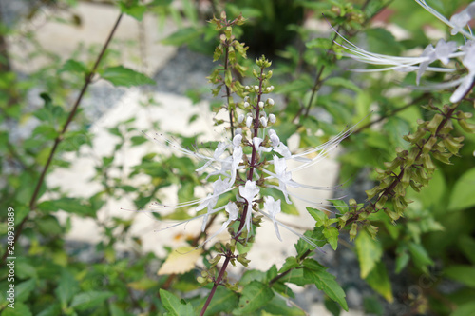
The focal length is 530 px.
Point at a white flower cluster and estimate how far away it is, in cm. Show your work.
Pixel: (251, 170)
Edges: (161, 229), (353, 127)
Size in pixels = sqrt((353 - 161)^2 + (229 - 127)^2) = 217 px
Actual size: about 12.6 cm
Depth = focal length * actual size / size in pixels = 530 * 12.6 / 217 = 30.8 cm
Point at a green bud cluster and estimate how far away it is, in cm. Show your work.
Pixel: (418, 160)
Edges: (373, 211), (460, 111)
Size in pixels = sqrt((460 - 373)^2 + (211 - 111)^2) = 133 px
Actual size: about 7.2 cm
Depth = focal length * actual size / size in pixels = 530 * 7.2 / 133 = 28.7 cm
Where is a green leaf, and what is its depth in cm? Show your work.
Pixel: (67, 207)
Edges: (39, 204), (94, 211)
Size in pixels = sqrt((94 - 39)^2 + (211 - 204)^2) = 55 px
Actual size: about 5.3 cm
Depth = focal length * actual size / size in pixels = 530 * 5.3 / 55 = 51.1 cm
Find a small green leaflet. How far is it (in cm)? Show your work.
Pixel: (324, 282)
Edges: (304, 260), (347, 310)
Size in pixels = sqrt((347 - 304)^2 + (310 - 260)^2) = 66 px
Actual size: about 4.2 cm
Depth = focal length * actual size / size in pixels = 530 * 4.2 / 66 = 33.7 cm
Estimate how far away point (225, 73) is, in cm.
34.8
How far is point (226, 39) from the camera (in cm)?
33.3
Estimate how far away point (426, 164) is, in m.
0.286
